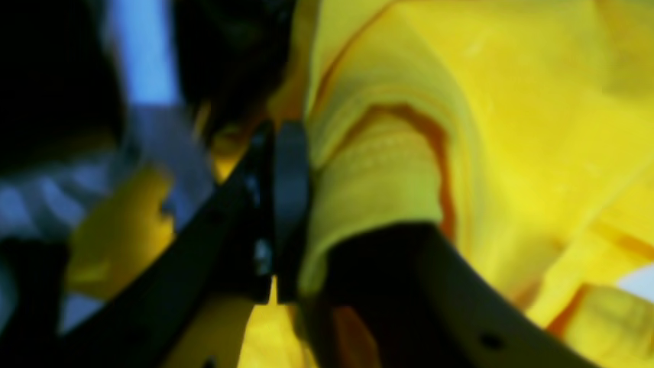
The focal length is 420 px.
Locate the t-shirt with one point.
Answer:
(507, 90)

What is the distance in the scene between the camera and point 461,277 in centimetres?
7.1

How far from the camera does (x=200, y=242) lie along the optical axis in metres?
0.077

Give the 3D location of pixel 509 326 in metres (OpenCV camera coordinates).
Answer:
(0.026, 0.021, 0.061)

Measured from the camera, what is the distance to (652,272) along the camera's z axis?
9.04 inches

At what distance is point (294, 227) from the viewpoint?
0.298 ft

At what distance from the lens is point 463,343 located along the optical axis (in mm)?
57

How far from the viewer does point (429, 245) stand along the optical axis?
0.258ft

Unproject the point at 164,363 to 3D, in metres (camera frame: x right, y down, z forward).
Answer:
(-0.021, 0.023, 0.052)

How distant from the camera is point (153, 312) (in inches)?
2.38

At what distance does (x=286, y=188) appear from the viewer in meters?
0.091
